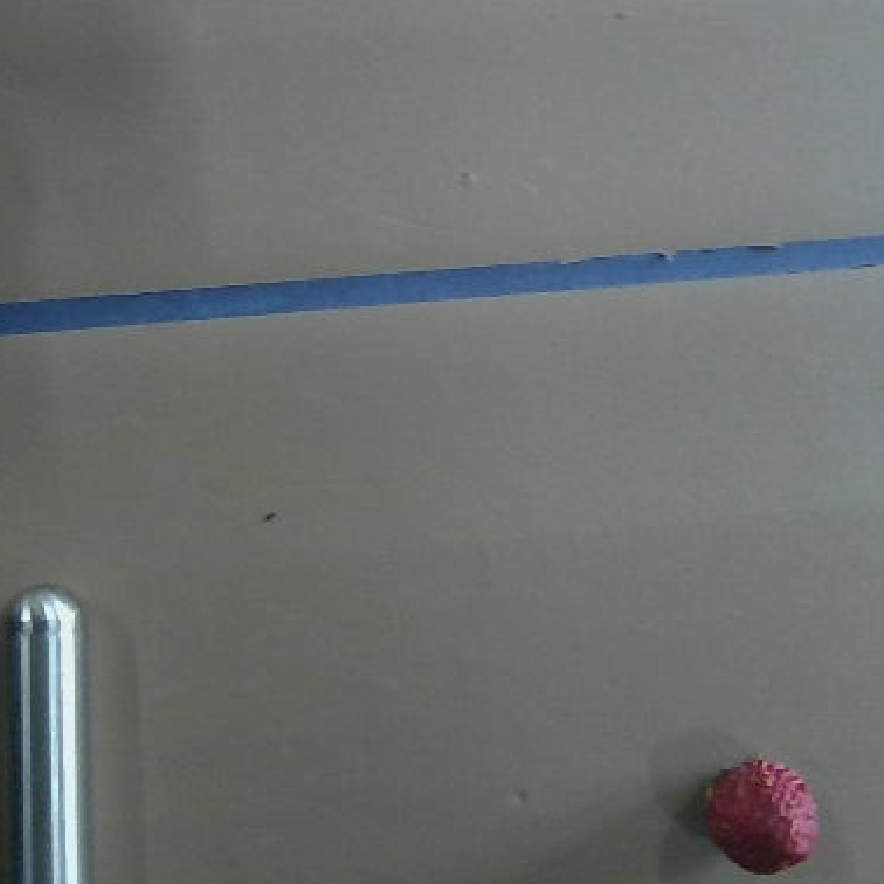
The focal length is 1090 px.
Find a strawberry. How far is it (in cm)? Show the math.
Location: (761, 803)
Opposite edges: (713, 841), (809, 793)
Apparent size = √((809 - 713)² + (841 - 793)²) = 107 px
True size ≈ 3.1 cm
Distance from the camera = focal length · true size / apparent size = 1090 · 3.1 / 107 = 31.6 cm
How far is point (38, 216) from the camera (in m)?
0.33
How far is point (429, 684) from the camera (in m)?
0.33
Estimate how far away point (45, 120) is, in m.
0.33
